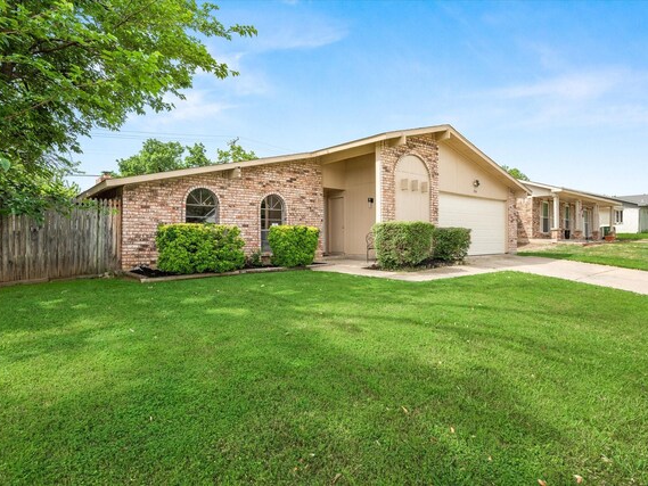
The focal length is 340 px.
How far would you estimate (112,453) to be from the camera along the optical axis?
1750 millimetres

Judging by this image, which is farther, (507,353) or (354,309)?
(354,309)

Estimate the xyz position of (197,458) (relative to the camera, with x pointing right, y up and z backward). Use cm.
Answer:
(-62, -106, -171)

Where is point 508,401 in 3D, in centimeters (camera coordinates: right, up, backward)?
(123, -105, -225)

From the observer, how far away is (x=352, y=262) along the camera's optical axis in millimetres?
11107

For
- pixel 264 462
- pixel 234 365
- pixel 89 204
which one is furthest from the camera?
pixel 89 204

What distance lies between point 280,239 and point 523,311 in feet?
19.8

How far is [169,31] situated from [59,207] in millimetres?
4542

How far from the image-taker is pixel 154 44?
27.0ft

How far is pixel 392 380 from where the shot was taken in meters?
2.52

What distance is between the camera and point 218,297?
5.45 m

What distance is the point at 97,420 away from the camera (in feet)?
6.65

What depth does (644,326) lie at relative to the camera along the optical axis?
4134mm

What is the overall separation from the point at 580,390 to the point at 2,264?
31.4ft

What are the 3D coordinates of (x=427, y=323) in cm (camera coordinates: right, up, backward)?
(121, -94, -395)

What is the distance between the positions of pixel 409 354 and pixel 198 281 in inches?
206

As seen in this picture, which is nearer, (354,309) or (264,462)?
(264,462)

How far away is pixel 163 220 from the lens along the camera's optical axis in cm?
896

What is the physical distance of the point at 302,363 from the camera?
281 centimetres

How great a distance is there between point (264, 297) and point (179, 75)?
7.41m

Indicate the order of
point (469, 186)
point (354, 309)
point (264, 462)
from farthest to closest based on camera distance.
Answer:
point (469, 186), point (354, 309), point (264, 462)

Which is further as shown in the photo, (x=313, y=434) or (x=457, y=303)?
(x=457, y=303)

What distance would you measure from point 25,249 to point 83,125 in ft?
14.7
